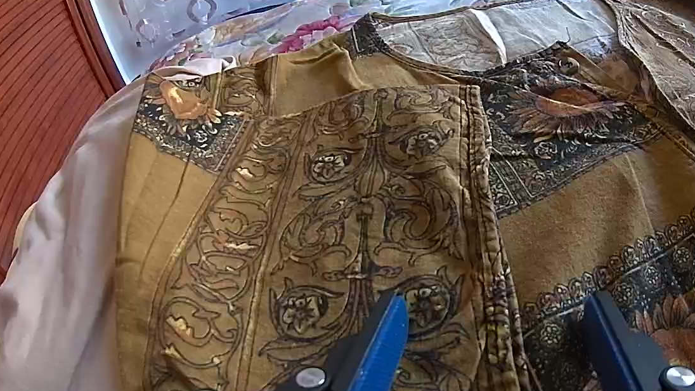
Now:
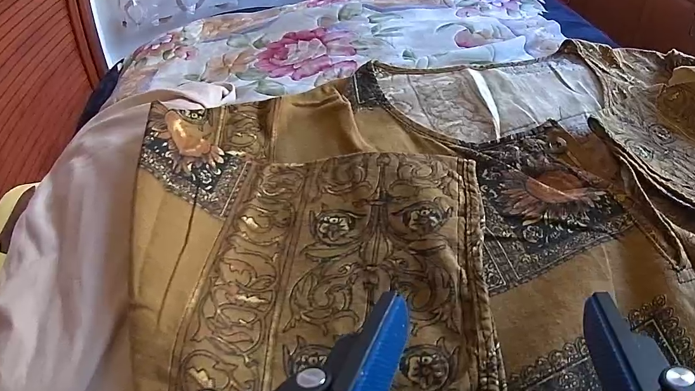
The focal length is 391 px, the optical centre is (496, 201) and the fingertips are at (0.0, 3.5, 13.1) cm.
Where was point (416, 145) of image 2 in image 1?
[417, 80]
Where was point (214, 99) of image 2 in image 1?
[212, 69]
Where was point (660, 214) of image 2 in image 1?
[688, 120]
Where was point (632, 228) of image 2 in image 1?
[658, 136]
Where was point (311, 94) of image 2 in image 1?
[309, 51]
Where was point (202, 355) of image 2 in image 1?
[181, 303]
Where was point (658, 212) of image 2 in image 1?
[686, 118]
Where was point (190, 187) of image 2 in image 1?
[184, 146]
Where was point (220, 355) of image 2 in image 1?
[202, 303]
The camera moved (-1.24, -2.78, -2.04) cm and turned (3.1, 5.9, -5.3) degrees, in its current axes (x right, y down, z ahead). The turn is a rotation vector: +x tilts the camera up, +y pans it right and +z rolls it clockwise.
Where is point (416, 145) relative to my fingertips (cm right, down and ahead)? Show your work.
In image 1: (417, 80)
Lens distortion: too large to triangulate
Estimated depth: about 22.5 cm
Right of the camera = (x - centre x) * depth / focal length = (416 - 496) * 22.5 / 391 = -4.6 cm
Down from the camera = (y - centre y) * depth / focal length = (145 - 201) * 22.5 / 391 = -3.2 cm
Offset = (right, down, depth) - fingertips = (-4.6, -3.2, 22.5) - (0.0, 3.5, 13.1) = (-4.6, -6.7, 9.4) cm
Between the fingers? no
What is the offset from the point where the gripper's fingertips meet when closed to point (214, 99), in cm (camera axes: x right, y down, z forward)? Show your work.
In image 1: (212, 69)
Lens distortion: too large to triangulate
Estimated depth: about 20.7 cm
Right of the camera: about -19.2 cm
Down from the camera: about -6.9 cm
Offset = (right, down, depth) - fingertips = (-19.2, -6.9, 20.7) - (0.0, 3.5, 13.1) = (-19.2, -10.4, 7.6) cm
Between the fingers? no
